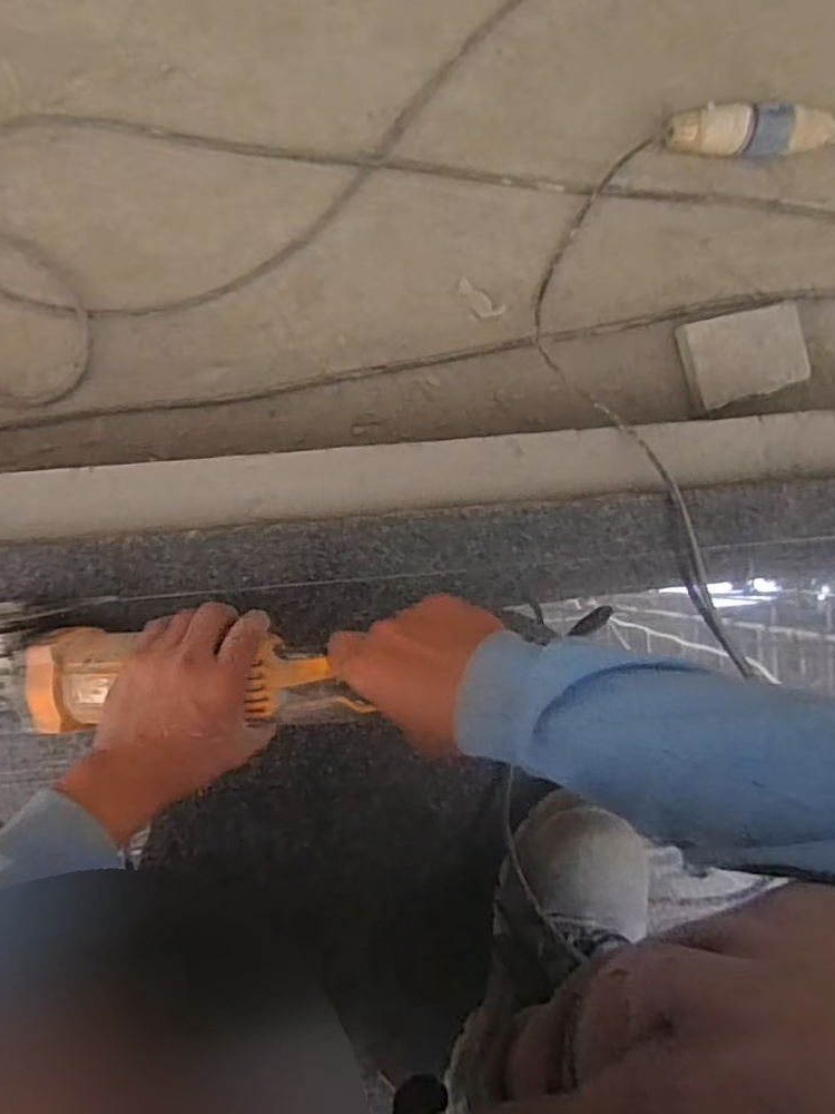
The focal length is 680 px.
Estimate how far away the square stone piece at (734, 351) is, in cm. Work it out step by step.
Opposite edges: (683, 372), (806, 341)
Physical size ~ 14.1 cm
Apparent size = sqrt((806 - 683)**2 + (372 - 341)**2) = 127 px
Distance = focal length * physical size / apparent size = 680 * 14.1 / 127 = 75.5 cm
